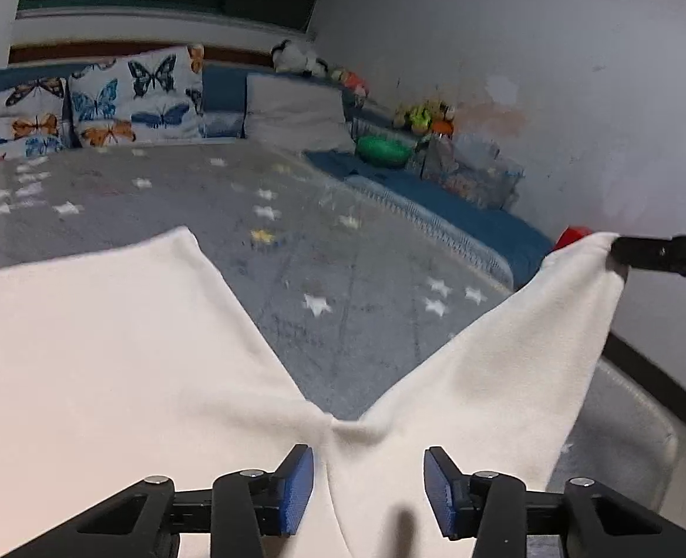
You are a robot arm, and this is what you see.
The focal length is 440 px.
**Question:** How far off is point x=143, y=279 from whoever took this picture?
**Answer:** 10 inches

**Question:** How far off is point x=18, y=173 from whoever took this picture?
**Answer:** 15 inches

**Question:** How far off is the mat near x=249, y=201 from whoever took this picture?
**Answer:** 17 inches

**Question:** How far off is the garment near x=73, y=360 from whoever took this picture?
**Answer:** 7 inches

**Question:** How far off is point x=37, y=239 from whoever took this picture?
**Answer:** 11 inches

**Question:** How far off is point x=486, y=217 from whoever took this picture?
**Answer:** 71 inches

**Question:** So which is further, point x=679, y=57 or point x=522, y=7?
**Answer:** point x=522, y=7

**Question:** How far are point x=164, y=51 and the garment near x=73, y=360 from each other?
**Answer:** 73 inches

